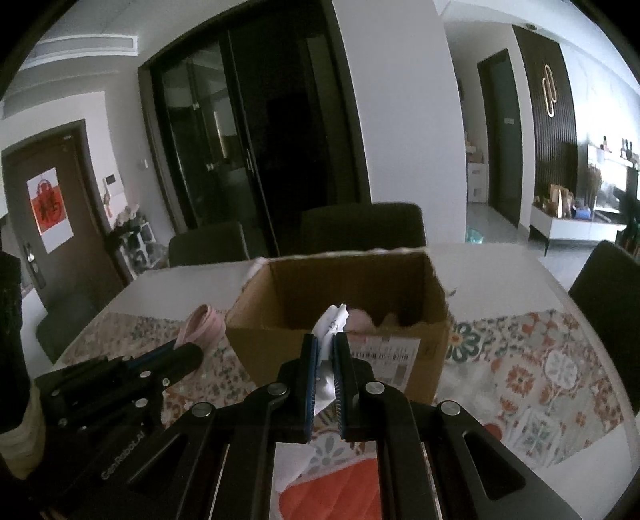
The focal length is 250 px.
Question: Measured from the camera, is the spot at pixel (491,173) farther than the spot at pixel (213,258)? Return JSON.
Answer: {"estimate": true}

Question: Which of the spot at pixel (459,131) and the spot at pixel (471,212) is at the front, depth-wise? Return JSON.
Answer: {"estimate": "spot at pixel (459,131)"}

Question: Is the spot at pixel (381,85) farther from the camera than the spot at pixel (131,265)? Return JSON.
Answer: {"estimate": false}

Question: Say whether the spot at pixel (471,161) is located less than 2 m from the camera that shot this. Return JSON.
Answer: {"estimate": false}

